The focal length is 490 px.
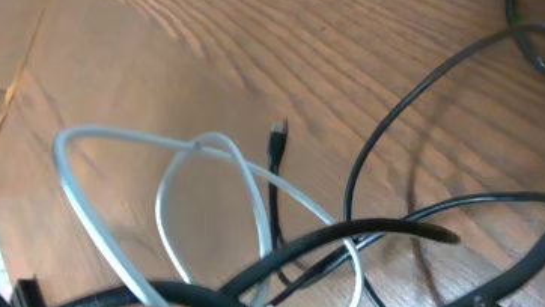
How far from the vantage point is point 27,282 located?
2.158ft

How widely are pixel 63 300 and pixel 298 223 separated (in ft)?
1.259

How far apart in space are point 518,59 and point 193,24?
329 millimetres

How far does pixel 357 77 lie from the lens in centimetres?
33.6

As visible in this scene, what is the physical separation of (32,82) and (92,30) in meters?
0.216

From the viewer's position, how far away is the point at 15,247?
73.6 centimetres

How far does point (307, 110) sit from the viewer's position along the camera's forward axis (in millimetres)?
362

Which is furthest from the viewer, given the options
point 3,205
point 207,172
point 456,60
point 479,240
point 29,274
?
point 3,205

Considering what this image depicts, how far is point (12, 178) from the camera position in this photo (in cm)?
80.6

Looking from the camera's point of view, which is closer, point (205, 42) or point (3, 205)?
point (205, 42)

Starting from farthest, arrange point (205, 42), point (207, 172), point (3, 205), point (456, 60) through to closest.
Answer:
point (3, 205) > point (205, 42) > point (207, 172) > point (456, 60)

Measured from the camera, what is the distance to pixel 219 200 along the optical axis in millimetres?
415

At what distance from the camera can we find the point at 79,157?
2.080 ft

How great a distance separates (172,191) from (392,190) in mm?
241

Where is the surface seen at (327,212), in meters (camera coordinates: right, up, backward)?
(0.038, -0.041, -0.330)

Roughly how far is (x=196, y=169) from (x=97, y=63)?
0.290 metres

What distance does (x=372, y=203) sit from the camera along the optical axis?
1.002 feet

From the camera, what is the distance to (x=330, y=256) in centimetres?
31.5

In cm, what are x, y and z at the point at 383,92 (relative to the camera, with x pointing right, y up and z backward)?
(7.2, 3.9, -31.8)

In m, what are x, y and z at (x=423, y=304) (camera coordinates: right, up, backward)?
(0.085, -0.085, -0.268)

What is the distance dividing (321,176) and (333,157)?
0.63 inches

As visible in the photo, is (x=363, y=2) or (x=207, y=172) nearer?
(x=363, y=2)
